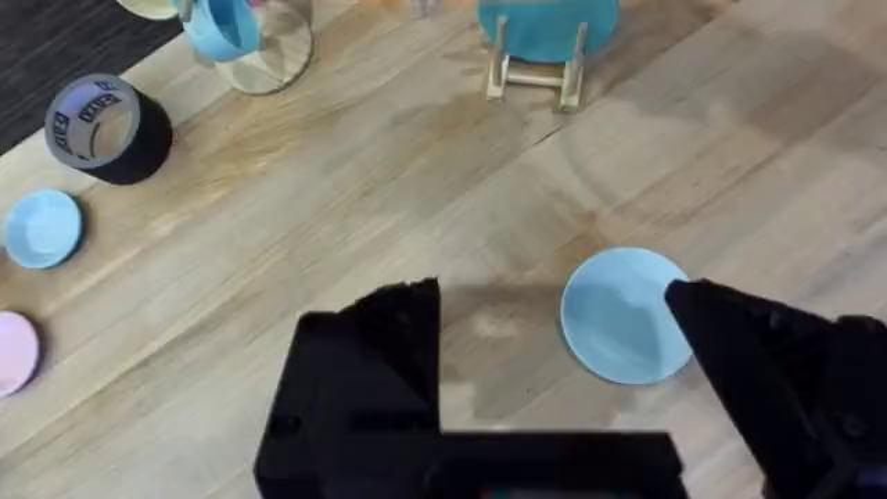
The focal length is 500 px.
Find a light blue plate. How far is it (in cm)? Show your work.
Location: (627, 340)
Opposite edges: (626, 248), (626, 383)
Size in pixels = 383 - 248 = 135 px
Actual size ≈ 11.2 cm
Depth = focal length * actual size / size in pixels = 500 * 11.2 / 135 = 41.5 cm
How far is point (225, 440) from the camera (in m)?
0.45
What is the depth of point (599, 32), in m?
0.42
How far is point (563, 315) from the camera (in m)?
0.43
